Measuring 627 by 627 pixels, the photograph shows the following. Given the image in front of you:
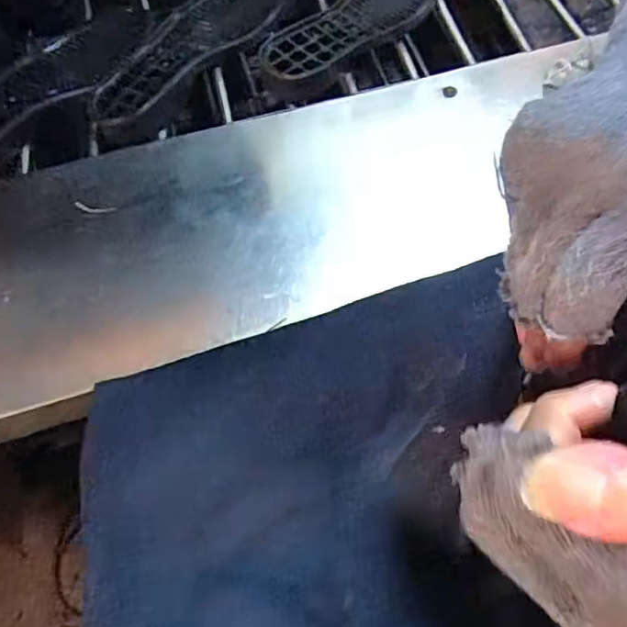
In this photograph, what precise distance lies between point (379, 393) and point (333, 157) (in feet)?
0.789

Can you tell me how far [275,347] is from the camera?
42.8cm

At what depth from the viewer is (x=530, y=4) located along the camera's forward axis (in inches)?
29.22

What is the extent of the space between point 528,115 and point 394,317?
0.219 m

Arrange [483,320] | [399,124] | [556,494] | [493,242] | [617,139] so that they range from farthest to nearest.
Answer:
[493,242]
[399,124]
[483,320]
[617,139]
[556,494]

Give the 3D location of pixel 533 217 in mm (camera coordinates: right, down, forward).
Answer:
(84, -37, 212)

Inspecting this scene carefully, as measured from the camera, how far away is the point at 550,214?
0.203 metres

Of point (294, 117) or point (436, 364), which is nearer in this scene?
point (436, 364)

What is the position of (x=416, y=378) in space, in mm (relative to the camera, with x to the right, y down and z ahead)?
(71, 44, 396)

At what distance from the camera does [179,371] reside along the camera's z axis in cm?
43.6

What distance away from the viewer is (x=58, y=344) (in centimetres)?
62.0

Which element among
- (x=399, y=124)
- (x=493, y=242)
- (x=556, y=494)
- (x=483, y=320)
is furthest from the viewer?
(x=493, y=242)

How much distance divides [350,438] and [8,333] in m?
0.366

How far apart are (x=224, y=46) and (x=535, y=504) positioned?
1.974 ft

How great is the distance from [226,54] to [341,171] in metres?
0.207

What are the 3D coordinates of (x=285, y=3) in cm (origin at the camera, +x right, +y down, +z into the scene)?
(-2.8, -33.7, 63.7)

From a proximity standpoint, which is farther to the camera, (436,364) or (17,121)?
(17,121)

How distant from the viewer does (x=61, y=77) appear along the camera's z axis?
2.112 feet

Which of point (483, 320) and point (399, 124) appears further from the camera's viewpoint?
point (399, 124)

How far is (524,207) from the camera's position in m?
0.218

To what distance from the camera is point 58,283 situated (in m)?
0.573

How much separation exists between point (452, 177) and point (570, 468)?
446 mm

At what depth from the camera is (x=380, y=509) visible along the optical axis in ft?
1.265
